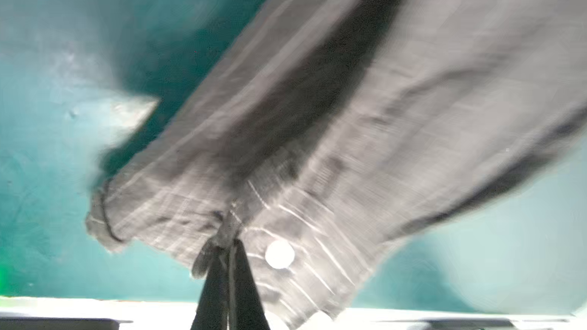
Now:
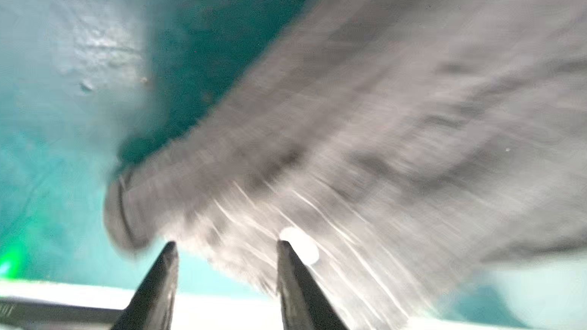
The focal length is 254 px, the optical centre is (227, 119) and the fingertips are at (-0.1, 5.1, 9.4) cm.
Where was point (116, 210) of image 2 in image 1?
[95, 212]
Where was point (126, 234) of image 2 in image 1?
[104, 232]
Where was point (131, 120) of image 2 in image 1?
[107, 138]
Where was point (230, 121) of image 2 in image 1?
[178, 133]
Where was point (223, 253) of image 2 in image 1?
[190, 250]
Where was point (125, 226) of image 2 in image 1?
[102, 225]
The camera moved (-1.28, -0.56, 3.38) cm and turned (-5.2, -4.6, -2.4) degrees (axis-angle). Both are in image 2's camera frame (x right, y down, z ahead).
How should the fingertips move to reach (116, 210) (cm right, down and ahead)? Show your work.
In image 1: (95, 212)
Lens distortion: small
Corrected for the turn = (95, 212) rotated by (5.2, 4.6, 2.4) degrees = (120, 179)
Parallax in y = 179 - 210 = -31 px
Pixels from centre = 179 - 119 = 60 px
Depth = (focal length · move down - pixels from centre · move ahead) / parallax = (254 · (-0.56) - 60 · 3.38) / (-31) = (-142.24 - 202.8) / (-31) = -345.04 / (-31) = 11.1 cm
Right of the camera ≈ -4.8 cm
Down from the camera ≈ 3.7 cm
Offset = (right, down, depth) - fingertips = (-4.8, 3.7, 11.1) - (-0.1, 5.1, 9.4) = (-4.7, -1.4, 1.7) cm
Would closing now pinch that exact spot? no
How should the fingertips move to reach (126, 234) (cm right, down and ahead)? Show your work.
In image 1: (104, 232)
Lens distortion: small
Corrected for the turn = (104, 232) rotated by (5.2, 4.6, 2.4) degrees = (128, 198)
Parallax in y = 198 - 234 = -36 px
Pixels from centre = 198 - 119 = 79 px
Depth = (focal length · move down - pixels from centre · move ahead) / parallax = (254 · (-0.56) - 79 · 3.38) / (-36) = (-142.24 - 267.02) / (-36) = -409.26 / (-36) = 11.4 cm
Right of the camera ≈ -4.5 cm
Down from the camera ≈ 4.8 cm
Offset = (right, down, depth) - fingertips = (-4.5, 4.8, 11.4) - (-0.1, 5.1, 9.4) = (-4.4, -0.3, 2.0) cm
Would closing now pinch that exact spot? no
